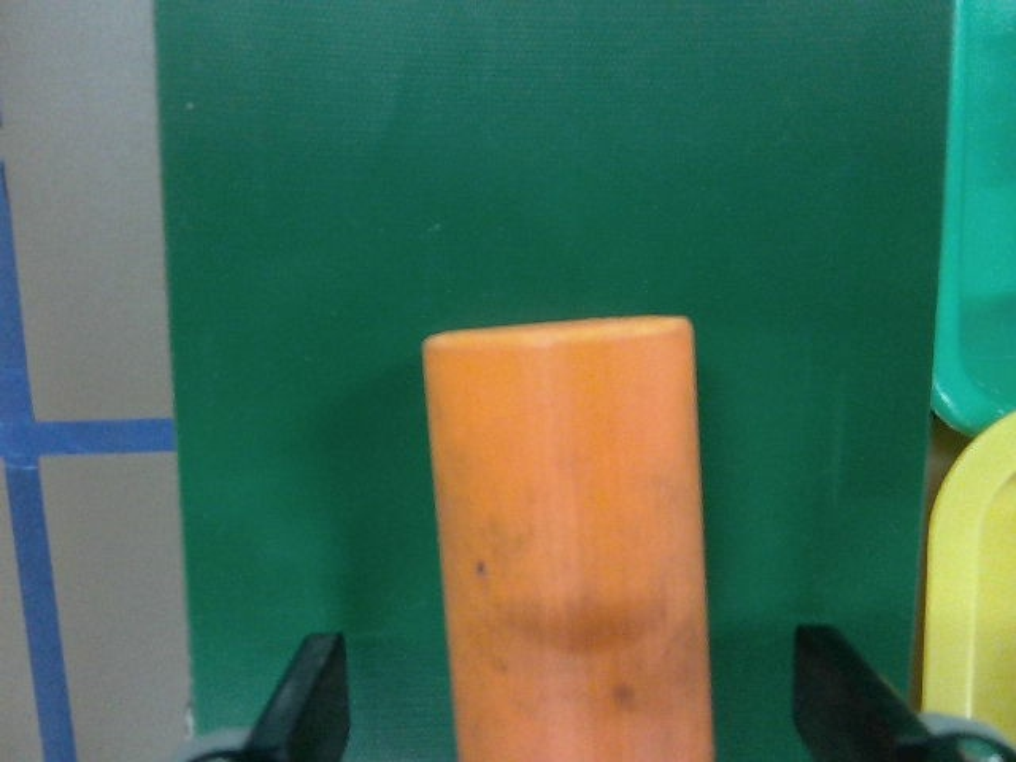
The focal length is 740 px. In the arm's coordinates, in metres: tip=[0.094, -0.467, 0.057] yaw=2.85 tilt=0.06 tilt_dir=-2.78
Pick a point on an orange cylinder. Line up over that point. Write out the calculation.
Orange cylinder: at (565, 507)
Where the gripper would land: (565, 646)
Offset right in the image: about -0.004 m
Offset up in the image: about 0.041 m
Image right, in the arm's axes = (cos(yaw), sin(yaw)) = (cos(2.85), sin(2.85)) = (-0.958, 0.287)
Image up, in the arm's axes = (-sin(yaw), cos(yaw)) = (-0.287, -0.958)
Move = offset right * image right + offset up * image up = -0.004 * (-0.958, 0.287) + 0.041 * (-0.287, -0.958) = (-0.008, -0.040) m
Goal = tip + move = (0.094, -0.467) + (-0.008, -0.040) = (0.086, -0.507) m
Distance to move = sqrt((-0.008)^2 + (-0.040)^2) = 0.041 m
Lined up before moving (within 0.02 m)? 0.041 >= 0.02, so no
